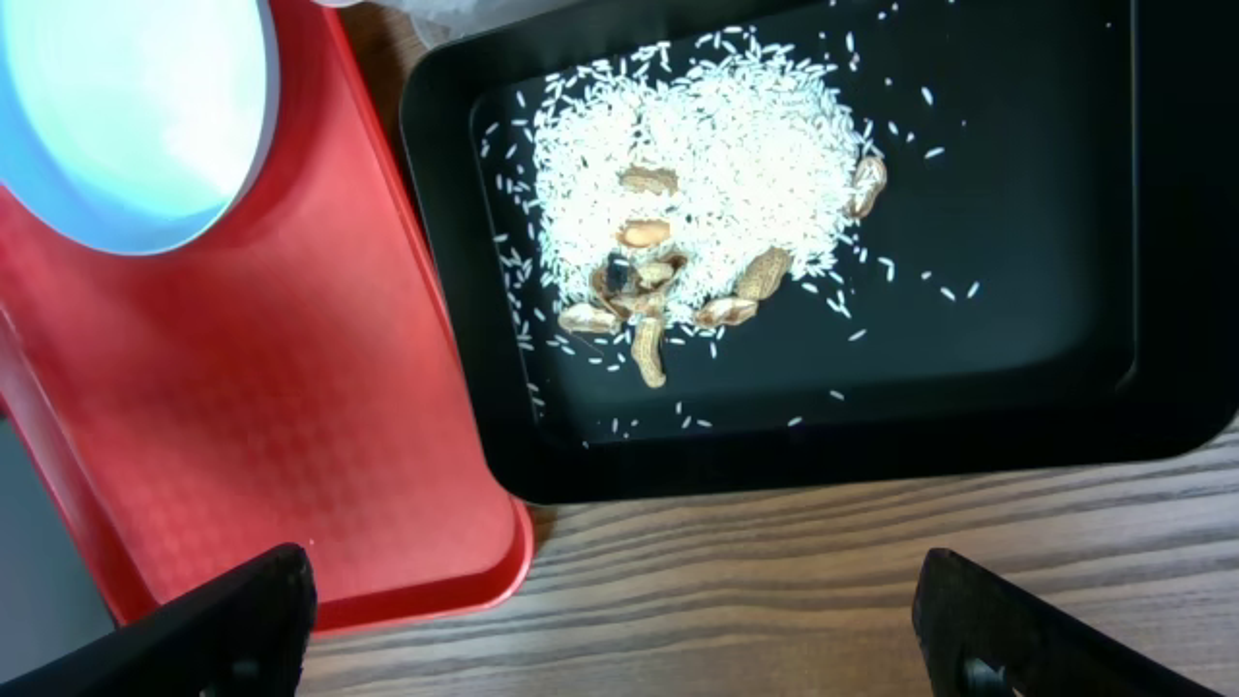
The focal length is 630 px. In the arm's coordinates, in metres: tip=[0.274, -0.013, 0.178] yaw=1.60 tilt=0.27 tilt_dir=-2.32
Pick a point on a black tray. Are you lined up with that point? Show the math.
Black tray: pixel (1059, 370)
Spot straight below the gripper: (700, 329)
Error right in the picture ≈ 0.140 m
Error up in the picture ≈ -0.009 m
Picture right, in the arm's axes = (cos(yaw), sin(yaw)) = (cos(1.60), sin(1.60)) = (-0.029, 1.000)
Picture up, in the arm's axes = (-sin(yaw), cos(yaw)) = (-1.000, -0.029)
Move = error right · picture right + error up · picture up = 0.140 · (-0.029, 1.000) + (-0.009) · (-1.000, -0.029) = (0.005, 0.140) m
Goal = tip + move = (0.274, -0.013) + (0.005, 0.140) = (0.279, 0.127) m
Length of the move = √(0.005² + 0.140²) = 0.140 m
Lined up (within 0.02 m)? 0.140 ≥ 0.02, so no
